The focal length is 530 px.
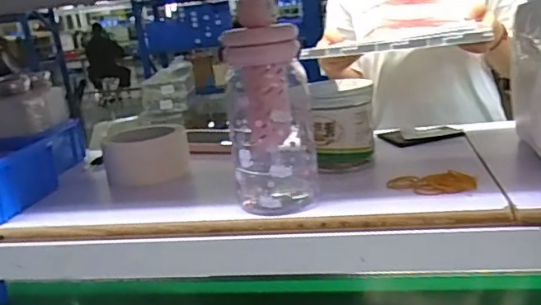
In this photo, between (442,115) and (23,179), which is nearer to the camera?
(23,179)

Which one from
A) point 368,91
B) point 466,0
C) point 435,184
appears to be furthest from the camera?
point 466,0

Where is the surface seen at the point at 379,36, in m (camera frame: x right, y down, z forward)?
(0.229, -0.243, 1.103)

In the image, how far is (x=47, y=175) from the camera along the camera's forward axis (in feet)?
2.001

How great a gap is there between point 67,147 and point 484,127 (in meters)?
0.549

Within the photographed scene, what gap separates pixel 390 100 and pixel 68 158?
69.1cm

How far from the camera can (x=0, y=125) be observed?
65.9cm

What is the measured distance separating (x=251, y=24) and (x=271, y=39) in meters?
0.022

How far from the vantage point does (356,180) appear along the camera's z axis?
22.63 inches

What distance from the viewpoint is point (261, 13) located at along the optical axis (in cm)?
44.8

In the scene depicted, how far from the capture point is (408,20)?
3.548 feet

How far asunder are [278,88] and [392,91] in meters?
0.713

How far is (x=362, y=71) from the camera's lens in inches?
47.23

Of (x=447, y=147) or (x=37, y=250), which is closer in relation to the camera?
(x=37, y=250)

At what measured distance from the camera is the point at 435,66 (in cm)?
108.8

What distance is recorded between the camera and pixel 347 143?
0.561m

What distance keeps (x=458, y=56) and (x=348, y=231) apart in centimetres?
74.4

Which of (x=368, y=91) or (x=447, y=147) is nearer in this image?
(x=368, y=91)

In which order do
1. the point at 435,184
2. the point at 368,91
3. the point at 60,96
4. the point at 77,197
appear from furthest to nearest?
the point at 60,96 → the point at 77,197 → the point at 368,91 → the point at 435,184

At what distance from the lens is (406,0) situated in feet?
3.588

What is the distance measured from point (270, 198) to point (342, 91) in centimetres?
15.9

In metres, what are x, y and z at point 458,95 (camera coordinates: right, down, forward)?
(0.395, -0.120, 1.096)

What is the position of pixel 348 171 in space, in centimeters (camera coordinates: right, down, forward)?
(8.6, 2.1, 57.7)
